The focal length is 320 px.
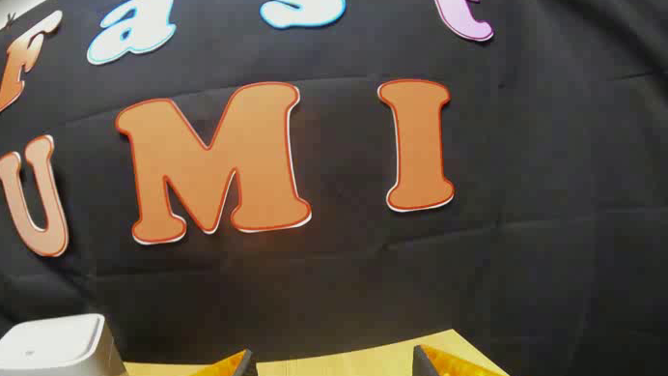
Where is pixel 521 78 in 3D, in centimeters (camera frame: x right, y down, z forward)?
(48.2, -33.4, 65.0)

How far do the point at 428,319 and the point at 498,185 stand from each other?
0.417 metres

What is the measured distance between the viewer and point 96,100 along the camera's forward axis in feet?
1.676

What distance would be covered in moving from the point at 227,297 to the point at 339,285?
24.7cm

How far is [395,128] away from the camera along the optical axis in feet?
2.022

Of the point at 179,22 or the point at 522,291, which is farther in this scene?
the point at 522,291

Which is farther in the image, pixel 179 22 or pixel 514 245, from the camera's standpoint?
pixel 514 245

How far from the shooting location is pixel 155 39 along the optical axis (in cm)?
52.2

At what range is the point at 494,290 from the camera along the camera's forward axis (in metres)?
0.713

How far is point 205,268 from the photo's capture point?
58.4 cm

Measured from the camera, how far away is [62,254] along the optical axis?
504 mm

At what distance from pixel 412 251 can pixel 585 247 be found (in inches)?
17.04

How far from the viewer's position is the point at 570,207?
1.875 feet

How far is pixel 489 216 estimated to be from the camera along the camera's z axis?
0.684m

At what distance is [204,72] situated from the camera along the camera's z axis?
545 millimetres

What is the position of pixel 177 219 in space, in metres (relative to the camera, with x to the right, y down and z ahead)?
(-0.313, 0.066, 0.560)

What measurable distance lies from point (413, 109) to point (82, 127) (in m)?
0.724

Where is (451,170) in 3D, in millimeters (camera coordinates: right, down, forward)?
(259, -48, 652)

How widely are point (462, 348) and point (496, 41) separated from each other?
34.89 inches

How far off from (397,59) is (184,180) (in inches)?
20.37
